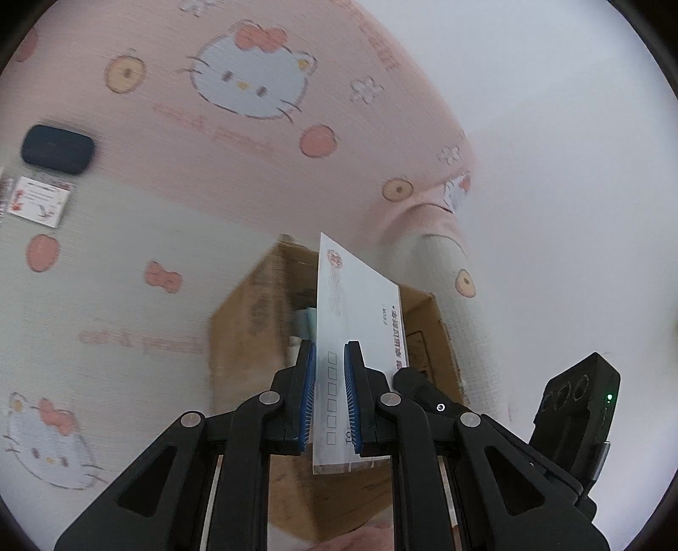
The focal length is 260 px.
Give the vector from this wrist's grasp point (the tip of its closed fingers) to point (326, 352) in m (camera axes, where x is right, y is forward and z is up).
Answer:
(-0.004, 0.002, -0.002)

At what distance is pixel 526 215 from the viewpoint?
0.46m

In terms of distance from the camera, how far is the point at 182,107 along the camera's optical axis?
272mm

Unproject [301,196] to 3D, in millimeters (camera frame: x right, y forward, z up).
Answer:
(-61, 481, 164)

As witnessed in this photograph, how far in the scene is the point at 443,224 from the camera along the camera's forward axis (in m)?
0.49

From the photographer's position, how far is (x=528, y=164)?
45.9cm

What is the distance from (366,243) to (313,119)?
285mm

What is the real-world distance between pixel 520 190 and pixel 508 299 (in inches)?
10.39

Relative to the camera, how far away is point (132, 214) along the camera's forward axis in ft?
0.95

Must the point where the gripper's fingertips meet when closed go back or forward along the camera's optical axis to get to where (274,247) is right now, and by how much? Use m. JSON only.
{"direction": "forward", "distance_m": 0.085}

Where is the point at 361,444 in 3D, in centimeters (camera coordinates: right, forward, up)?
(0.8, 6.7, -4.8)

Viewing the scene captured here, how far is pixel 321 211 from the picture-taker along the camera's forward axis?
52.1 cm

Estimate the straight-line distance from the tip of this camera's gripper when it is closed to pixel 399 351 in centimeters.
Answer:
7.2

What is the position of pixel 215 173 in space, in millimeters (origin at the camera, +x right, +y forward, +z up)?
(-196, 372, 180)

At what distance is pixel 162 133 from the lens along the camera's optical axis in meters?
0.28

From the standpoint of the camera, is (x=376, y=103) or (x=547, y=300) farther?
(x=547, y=300)

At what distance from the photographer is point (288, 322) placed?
0.19 meters

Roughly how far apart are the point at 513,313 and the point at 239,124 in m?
0.63

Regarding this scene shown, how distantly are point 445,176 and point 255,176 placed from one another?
1.338ft

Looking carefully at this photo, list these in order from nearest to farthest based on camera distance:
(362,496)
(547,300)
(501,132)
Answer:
(362,496) < (547,300) < (501,132)

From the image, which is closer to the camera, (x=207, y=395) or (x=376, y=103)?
(x=207, y=395)

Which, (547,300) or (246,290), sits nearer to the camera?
(246,290)

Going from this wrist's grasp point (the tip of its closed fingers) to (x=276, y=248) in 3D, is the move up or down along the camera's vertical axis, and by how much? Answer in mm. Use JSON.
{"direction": "up", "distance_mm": 64}

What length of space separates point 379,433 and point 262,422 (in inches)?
1.38

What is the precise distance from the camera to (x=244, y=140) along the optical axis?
35.8cm

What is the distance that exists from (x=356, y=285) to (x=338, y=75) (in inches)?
13.97

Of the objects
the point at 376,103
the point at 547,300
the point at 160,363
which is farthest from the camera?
the point at 547,300
